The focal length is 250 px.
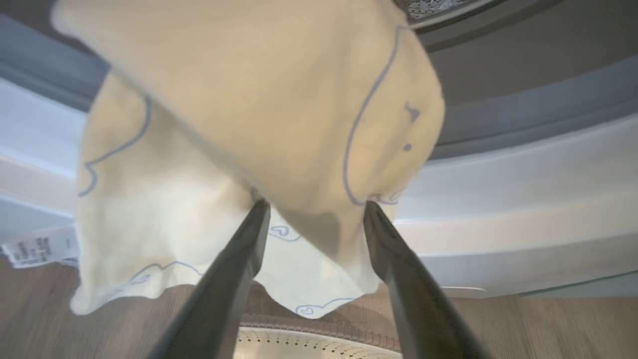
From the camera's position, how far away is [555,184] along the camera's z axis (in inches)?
4.24

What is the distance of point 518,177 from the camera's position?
10.9 centimetres

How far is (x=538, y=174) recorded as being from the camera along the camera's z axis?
105 millimetres

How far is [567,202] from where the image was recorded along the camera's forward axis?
0.370 ft

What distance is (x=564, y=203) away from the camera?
0.114 meters

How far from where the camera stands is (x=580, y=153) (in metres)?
0.092

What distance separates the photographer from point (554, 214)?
0.120 metres

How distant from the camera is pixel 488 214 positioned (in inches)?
5.15
